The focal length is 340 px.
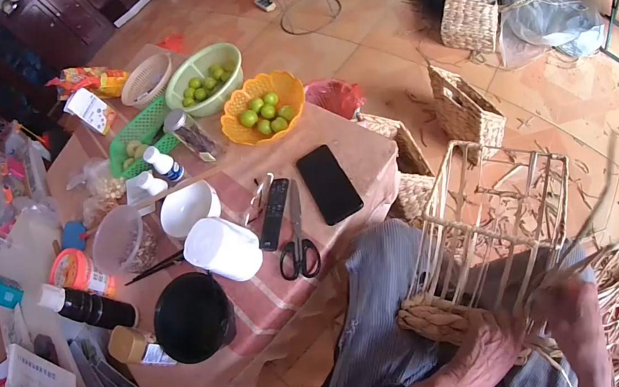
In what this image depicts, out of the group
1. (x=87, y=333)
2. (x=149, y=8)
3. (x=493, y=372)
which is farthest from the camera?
(x=149, y=8)

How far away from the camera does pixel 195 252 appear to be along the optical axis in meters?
0.542

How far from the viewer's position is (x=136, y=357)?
49.0cm

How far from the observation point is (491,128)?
0.842m

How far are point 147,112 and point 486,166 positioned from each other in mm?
1045

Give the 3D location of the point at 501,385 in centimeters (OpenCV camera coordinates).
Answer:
(29.7, 27.5, 38.4)

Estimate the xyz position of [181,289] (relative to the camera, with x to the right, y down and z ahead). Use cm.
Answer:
(-23.6, 18.3, 59.2)

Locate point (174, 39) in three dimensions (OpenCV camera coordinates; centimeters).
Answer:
(-77.7, -93.2, 178.3)

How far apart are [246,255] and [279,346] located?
0.242m

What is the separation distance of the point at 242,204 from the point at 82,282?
1.358 feet

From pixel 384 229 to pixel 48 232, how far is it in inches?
39.05

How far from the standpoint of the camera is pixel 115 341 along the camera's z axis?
0.483 meters

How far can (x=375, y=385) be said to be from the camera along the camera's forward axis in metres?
0.441

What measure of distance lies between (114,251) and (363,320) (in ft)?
1.885

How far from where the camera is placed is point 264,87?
0.781 metres

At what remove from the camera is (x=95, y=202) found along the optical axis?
80.3 cm

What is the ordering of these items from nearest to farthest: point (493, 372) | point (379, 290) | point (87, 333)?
point (493, 372) → point (379, 290) → point (87, 333)

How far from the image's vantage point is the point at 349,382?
1.470 feet

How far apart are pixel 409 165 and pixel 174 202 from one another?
70.7cm

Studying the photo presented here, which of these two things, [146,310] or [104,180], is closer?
[146,310]

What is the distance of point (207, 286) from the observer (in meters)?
0.612

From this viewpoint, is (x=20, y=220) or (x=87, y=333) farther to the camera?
(x=20, y=220)
